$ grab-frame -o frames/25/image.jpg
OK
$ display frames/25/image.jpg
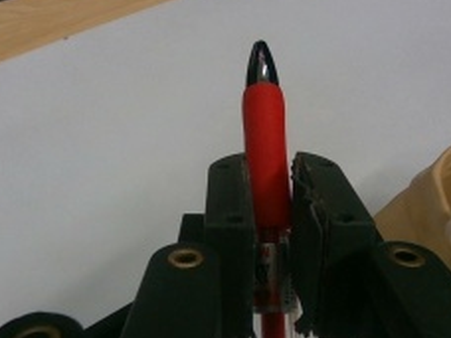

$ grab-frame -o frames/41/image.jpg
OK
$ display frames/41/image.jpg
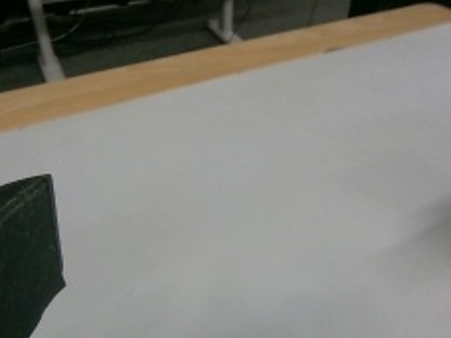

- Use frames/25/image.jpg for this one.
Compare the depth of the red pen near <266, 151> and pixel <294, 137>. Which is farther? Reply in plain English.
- Of the two, the red pen near <266, 151> and pixel <294, 137>, the farther is pixel <294, 137>.
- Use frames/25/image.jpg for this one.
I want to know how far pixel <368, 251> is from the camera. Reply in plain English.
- Measured from the camera, pixel <368, 251> is 7.4 centimetres away.
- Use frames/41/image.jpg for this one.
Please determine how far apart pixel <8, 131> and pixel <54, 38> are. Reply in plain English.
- Pixel <54, 38> lies at a distance from pixel <8, 131> of about 170.9 centimetres.
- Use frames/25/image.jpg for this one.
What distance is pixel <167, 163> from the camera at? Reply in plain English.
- The depth of pixel <167, 163> is 25.1 centimetres.
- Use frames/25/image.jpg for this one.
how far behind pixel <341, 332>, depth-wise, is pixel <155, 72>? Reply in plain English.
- Pixel <155, 72> sits deeper in the scene than pixel <341, 332>, by 21.8 centimetres.
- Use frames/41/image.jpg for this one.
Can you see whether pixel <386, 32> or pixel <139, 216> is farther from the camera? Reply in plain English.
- For pixel <386, 32> versus pixel <139, 216>, the deeper object is pixel <386, 32>.
